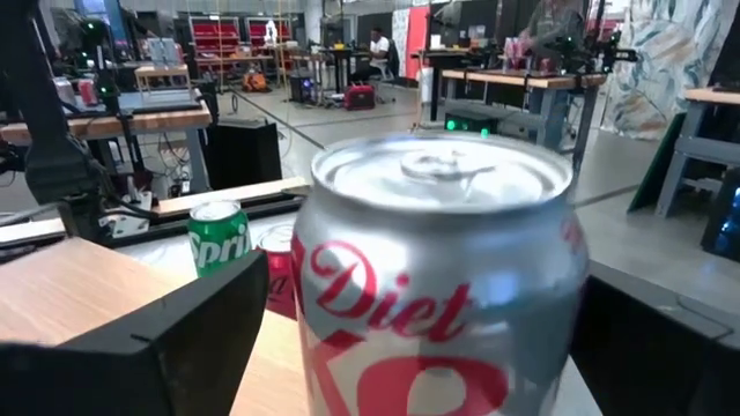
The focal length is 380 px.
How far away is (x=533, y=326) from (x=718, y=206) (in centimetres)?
296.4

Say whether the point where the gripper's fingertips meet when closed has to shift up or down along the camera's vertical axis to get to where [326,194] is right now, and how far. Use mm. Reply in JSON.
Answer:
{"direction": "up", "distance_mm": 21}

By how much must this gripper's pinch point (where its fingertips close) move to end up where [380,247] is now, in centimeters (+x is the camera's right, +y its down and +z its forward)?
(-0.8, -1.1, -3.8)

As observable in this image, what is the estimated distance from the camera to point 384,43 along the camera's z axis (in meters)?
5.41

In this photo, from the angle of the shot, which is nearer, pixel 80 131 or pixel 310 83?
pixel 80 131

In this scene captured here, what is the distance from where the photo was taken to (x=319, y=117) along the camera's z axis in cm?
516.3

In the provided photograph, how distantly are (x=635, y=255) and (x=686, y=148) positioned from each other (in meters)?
0.83

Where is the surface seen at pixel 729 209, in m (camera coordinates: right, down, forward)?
(2.079, 0.017, 2.147)

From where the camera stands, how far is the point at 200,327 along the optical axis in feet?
0.23

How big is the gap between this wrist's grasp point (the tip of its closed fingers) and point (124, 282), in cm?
24.7

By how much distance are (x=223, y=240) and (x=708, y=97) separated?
9.457ft

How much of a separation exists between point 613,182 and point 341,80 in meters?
3.84

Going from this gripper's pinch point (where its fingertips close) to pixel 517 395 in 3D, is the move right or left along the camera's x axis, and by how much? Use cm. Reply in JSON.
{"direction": "right", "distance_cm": 2.0}

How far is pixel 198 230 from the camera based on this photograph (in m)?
0.40

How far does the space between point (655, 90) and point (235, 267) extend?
4938 millimetres

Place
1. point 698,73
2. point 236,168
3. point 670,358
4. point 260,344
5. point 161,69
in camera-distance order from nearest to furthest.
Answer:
point 670,358 < point 260,344 < point 161,69 < point 236,168 < point 698,73

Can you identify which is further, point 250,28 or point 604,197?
point 250,28

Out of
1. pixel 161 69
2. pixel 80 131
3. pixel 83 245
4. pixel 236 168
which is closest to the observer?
pixel 83 245

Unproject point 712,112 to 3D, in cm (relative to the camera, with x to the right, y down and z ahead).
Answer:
(216.9, -59.4, 234.5)

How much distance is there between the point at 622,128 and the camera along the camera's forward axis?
4.25m

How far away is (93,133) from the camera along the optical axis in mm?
1696

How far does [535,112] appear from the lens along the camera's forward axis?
355.1cm

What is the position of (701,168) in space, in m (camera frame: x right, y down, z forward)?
(2.277, -0.265, 2.545)

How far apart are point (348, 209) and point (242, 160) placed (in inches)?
115.81

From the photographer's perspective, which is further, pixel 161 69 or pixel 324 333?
pixel 161 69

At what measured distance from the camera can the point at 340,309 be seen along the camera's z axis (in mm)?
74

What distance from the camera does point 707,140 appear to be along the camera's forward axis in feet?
7.57
